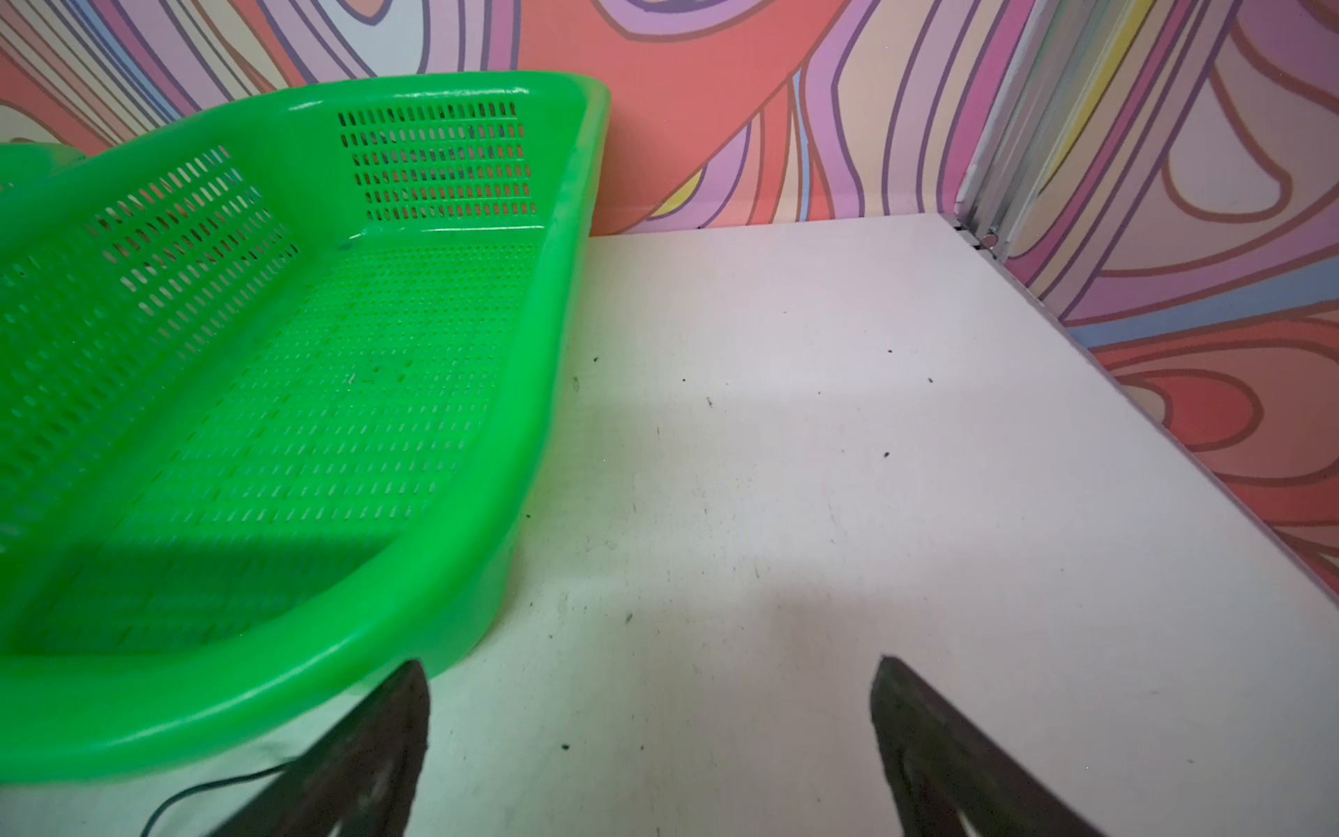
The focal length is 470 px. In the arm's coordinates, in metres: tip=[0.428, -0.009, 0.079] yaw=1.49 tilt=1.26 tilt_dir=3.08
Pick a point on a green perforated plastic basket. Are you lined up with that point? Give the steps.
Green perforated plastic basket: pixel (286, 286)
Spot straight below the gripper: (650, 766)
Offset right in the image ≈ -0.247 m
Offset up in the image ≈ 0.263 m
Image right, in the arm's axes = (cos(yaw), sin(yaw)) = (cos(1.49), sin(1.49)) = (0.081, 0.997)
Image up, in the arm's axes = (-sin(yaw), cos(yaw)) = (-0.997, 0.081)
Move = offset right × image right + offset up × image up = -0.247 × (0.081, 0.997) + 0.263 × (-0.997, 0.081) = (-0.282, -0.225) m
Goal = tip + move = (0.428, -0.009) + (-0.282, -0.225) = (0.146, -0.234) m
Distance to move = √((-0.282)² + (-0.225)²) = 0.361 m
Lined up (within 0.02 m)? 0.361 ≥ 0.02, so no
